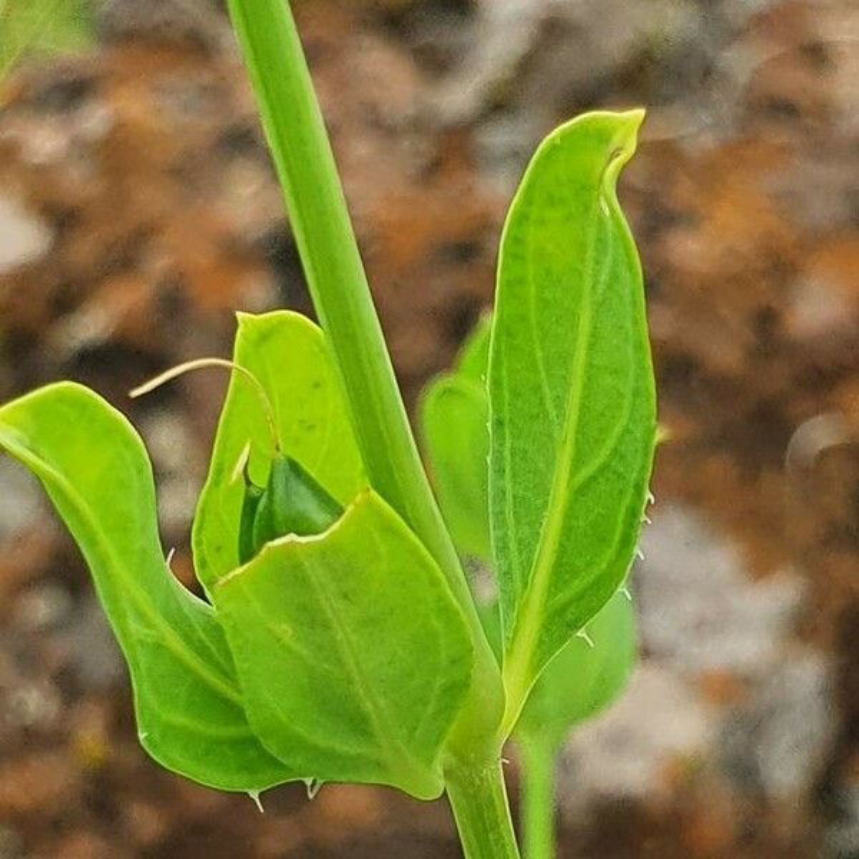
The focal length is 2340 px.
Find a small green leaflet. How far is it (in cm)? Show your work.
Pixel: (566, 394)
Edge pixels: (510, 725), (587, 115)
Apparent size = sqrt((587 - 510)^2 + (725 - 115)^2) = 615 px
Actual size ≈ 1.8 cm
Depth = focal length * actual size / apparent size = 2340 * 1.8 / 615 = 6.8 cm
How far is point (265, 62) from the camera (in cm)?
6.1
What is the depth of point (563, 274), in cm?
6.7
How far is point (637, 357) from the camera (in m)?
0.067
